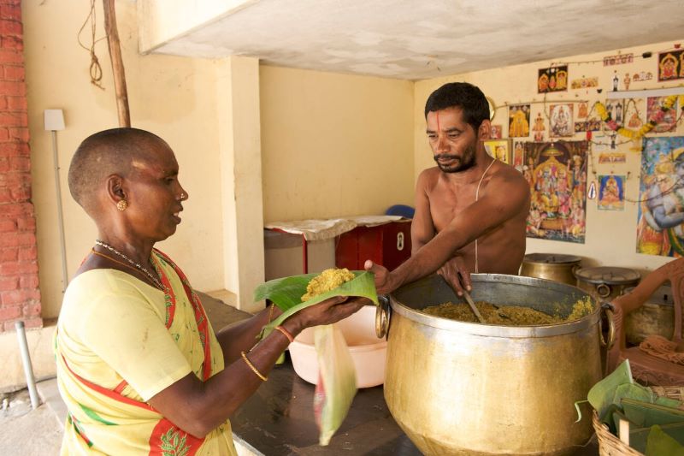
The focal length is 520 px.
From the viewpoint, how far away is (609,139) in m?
4.97

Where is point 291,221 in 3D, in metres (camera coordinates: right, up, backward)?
(-0.58, 0.08, -5.89)

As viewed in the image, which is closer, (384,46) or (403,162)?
(384,46)

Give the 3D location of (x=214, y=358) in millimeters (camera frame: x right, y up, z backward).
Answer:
(-348, -356, -1407)

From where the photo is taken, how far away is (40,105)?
423 centimetres

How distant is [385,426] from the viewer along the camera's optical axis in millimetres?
1528

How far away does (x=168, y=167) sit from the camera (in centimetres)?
124

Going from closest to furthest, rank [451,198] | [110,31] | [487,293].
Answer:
[487,293], [451,198], [110,31]

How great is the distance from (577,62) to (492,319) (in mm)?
4573

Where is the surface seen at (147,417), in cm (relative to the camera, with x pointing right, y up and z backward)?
(-44, -43, -116)

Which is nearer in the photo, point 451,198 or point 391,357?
point 391,357

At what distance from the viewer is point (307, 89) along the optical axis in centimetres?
585

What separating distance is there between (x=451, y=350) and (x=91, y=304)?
732 mm

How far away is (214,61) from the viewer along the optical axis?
16.7ft

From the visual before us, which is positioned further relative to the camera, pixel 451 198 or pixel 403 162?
pixel 403 162

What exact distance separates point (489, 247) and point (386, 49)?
312 cm

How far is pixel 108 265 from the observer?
1.15 metres

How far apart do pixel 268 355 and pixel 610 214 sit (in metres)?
4.77

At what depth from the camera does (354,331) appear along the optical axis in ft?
6.34

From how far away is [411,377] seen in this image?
1.08m

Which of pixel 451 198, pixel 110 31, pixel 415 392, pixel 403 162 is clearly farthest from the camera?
pixel 403 162

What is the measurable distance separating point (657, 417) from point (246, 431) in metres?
1.07

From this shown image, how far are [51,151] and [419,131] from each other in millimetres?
4444
